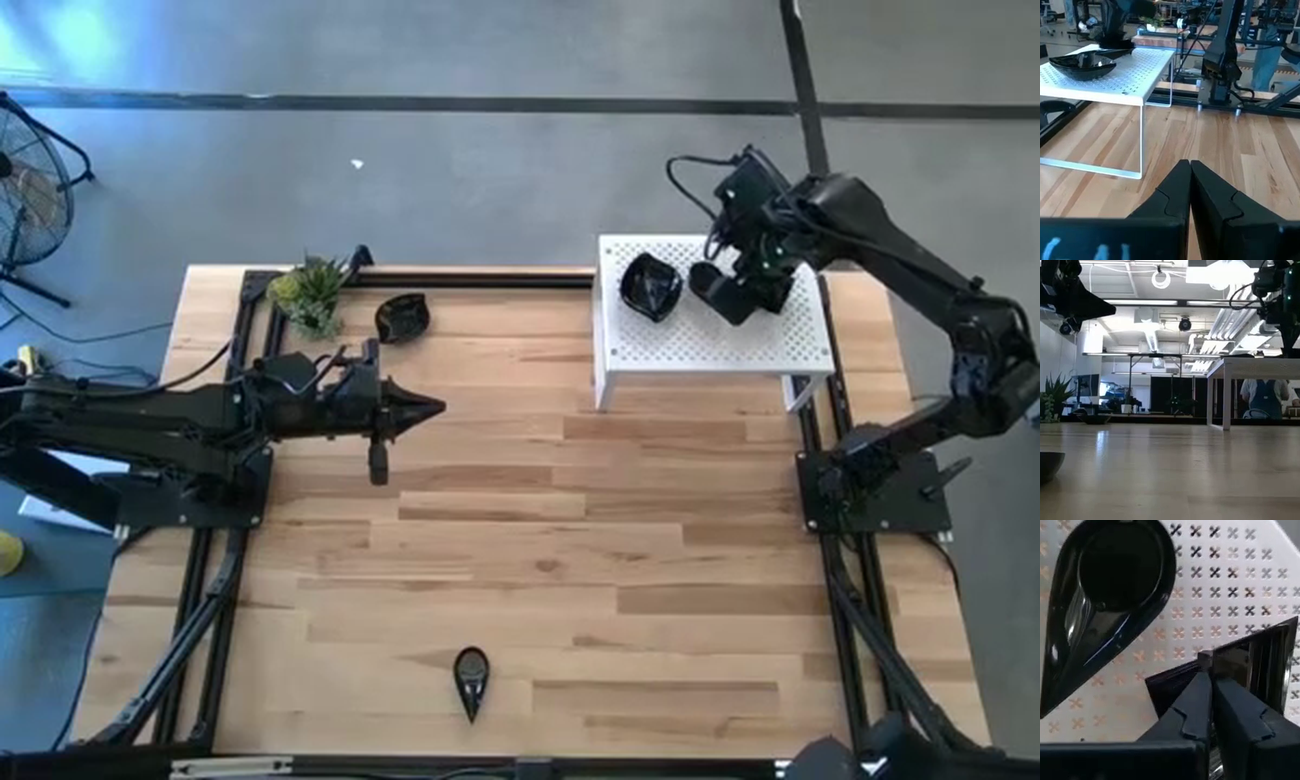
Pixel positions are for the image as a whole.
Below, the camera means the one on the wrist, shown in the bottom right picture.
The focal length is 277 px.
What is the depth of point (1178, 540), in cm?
15.2
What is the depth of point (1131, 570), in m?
0.131
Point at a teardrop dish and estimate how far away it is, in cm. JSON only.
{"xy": [1110, 597], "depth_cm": 12.9}
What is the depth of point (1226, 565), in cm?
16.1
